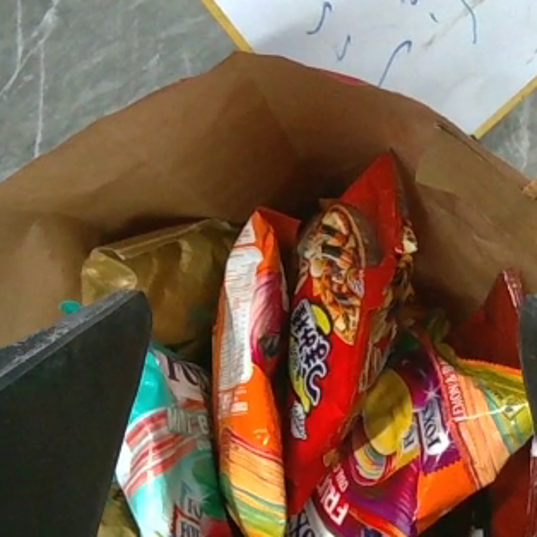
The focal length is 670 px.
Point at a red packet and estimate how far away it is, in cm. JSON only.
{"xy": [346, 303], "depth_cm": 28.1}
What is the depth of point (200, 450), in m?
0.301
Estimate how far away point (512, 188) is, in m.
0.237
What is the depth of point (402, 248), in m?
0.292
